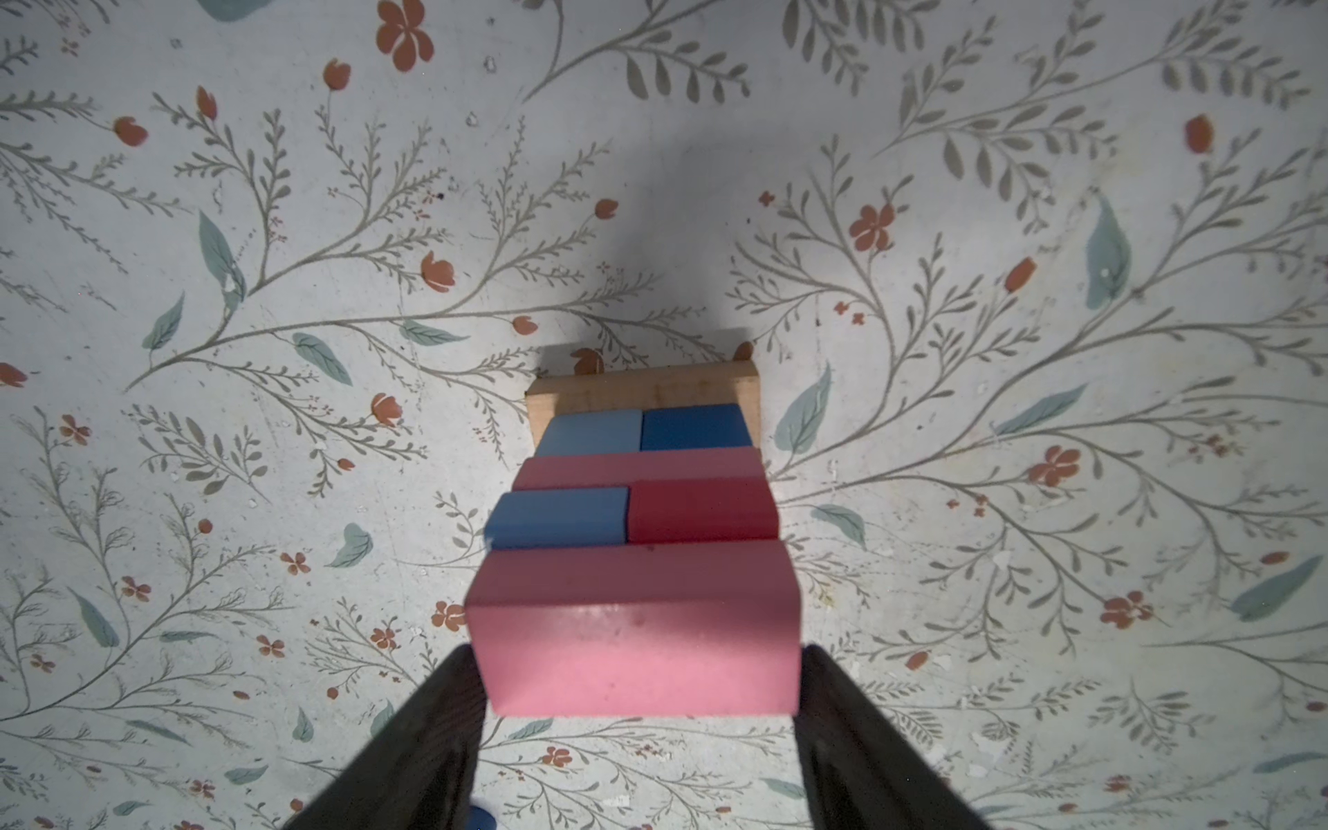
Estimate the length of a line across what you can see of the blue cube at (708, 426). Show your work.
Physical span: about 3.0 cm
Opposite edges: (641, 430), (746, 424)
Apparent span = sqrt((746 - 641)^2 + (430 - 424)^2) = 105 px
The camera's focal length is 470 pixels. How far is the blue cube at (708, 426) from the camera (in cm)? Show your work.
Distance = focal length * physical span / apparent span = 470 * 3.0 / 105 = 13.4 cm
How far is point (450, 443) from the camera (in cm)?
17.5
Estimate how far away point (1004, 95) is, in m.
0.13
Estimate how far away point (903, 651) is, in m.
0.20
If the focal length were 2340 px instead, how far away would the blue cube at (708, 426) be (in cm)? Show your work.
Distance = focal length * physical span / apparent span = 2340 * 3.0 / 105 = 66.9 cm
